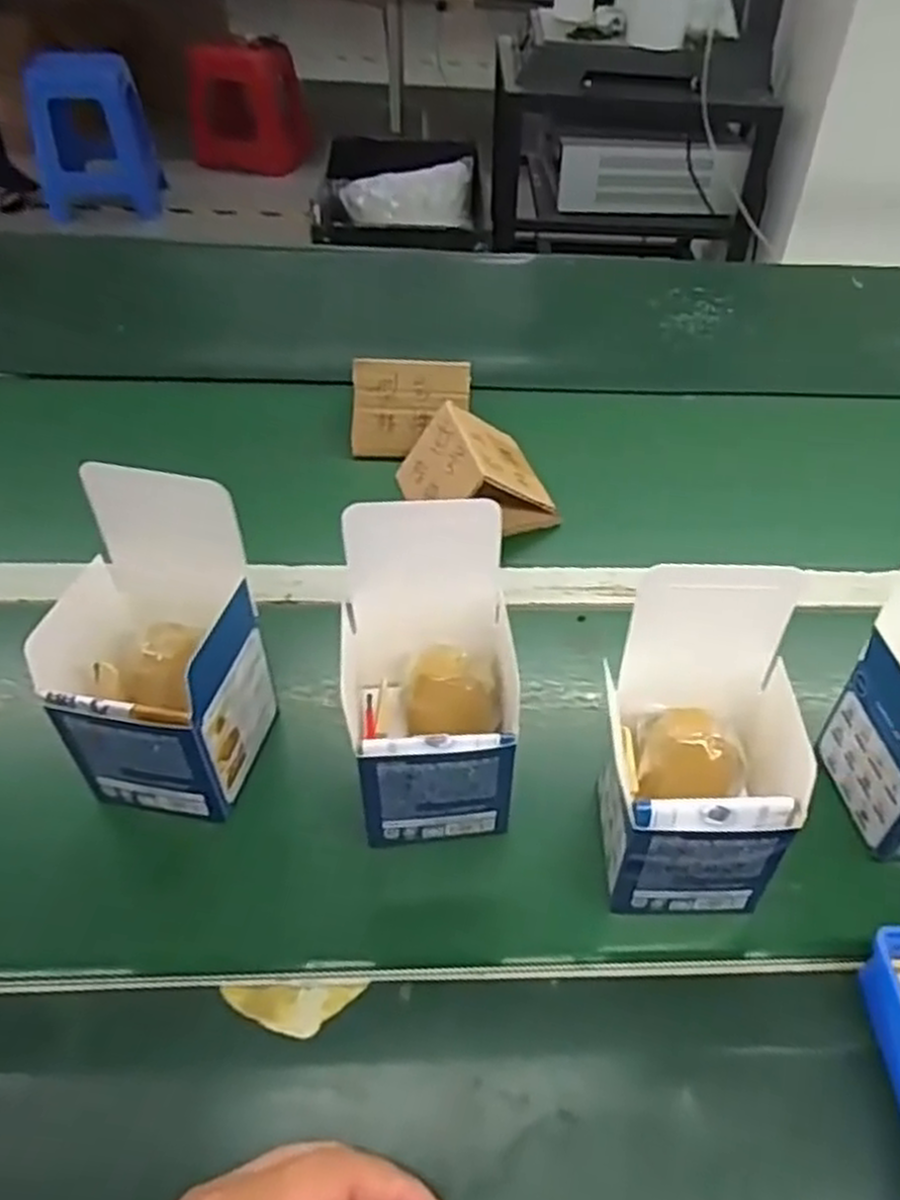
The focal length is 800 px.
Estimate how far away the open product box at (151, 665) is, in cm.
43.4
